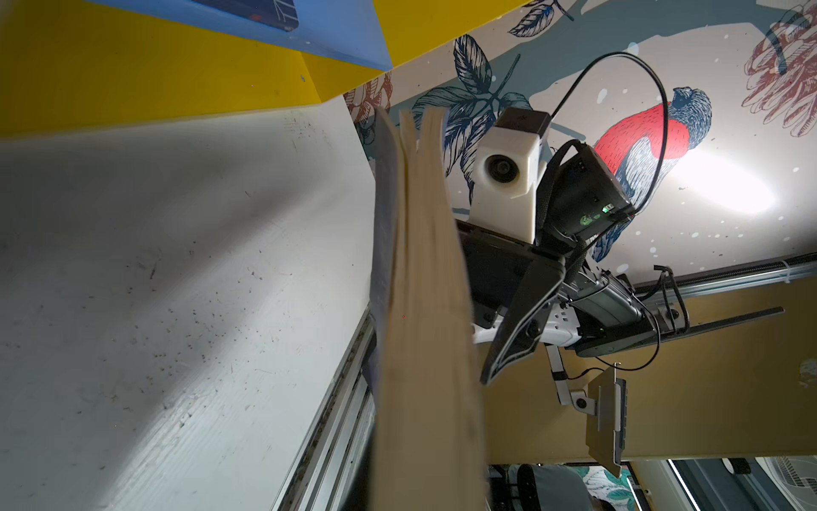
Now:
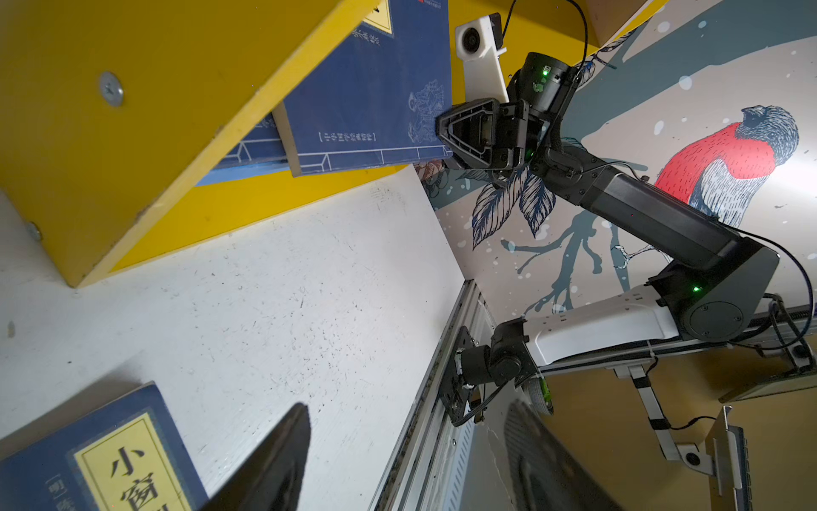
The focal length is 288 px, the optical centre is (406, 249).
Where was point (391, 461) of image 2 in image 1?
[298, 456]
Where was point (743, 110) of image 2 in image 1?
[674, 90]
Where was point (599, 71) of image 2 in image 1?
[557, 19]
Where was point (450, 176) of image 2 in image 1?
[388, 121]
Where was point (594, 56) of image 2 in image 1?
[552, 2]
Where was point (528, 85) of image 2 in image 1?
moved
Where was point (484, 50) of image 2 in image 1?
moved
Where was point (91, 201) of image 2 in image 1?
out of view
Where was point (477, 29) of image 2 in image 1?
moved
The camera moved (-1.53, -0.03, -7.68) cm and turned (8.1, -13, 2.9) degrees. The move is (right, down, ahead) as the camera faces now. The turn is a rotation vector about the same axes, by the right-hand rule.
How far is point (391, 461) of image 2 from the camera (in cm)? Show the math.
Match in image 1: (298, 456)
Lens distortion: small, but non-square pixels can throw off triangulation
Depth by eye ≈ 34.9 cm
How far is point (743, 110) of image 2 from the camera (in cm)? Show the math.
Match in image 1: (674, 90)
Lens distortion: small, but non-square pixels can throw off triangulation
Depth by eye ≈ 51.8 cm
